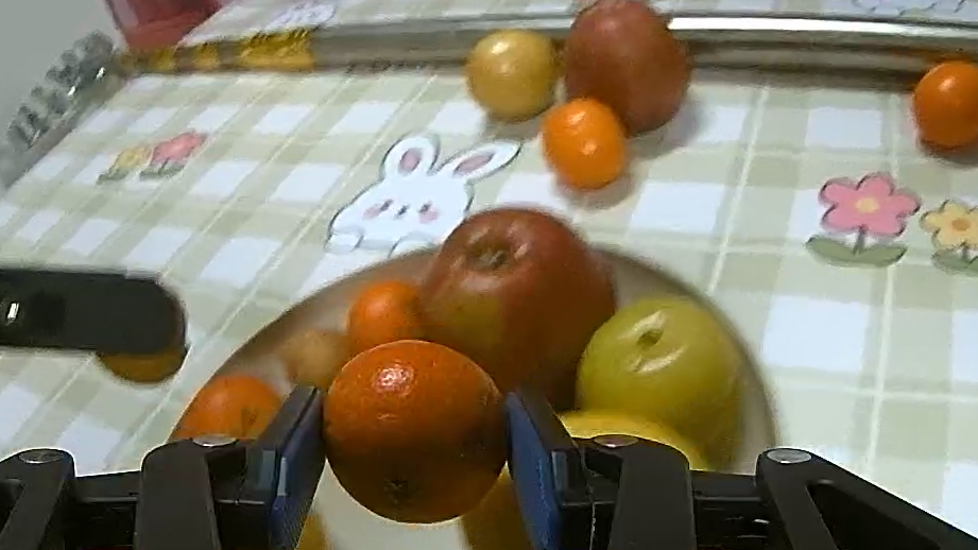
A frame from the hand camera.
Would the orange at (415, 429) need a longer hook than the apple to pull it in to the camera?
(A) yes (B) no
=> (B)
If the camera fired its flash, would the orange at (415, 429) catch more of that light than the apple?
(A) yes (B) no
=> (A)
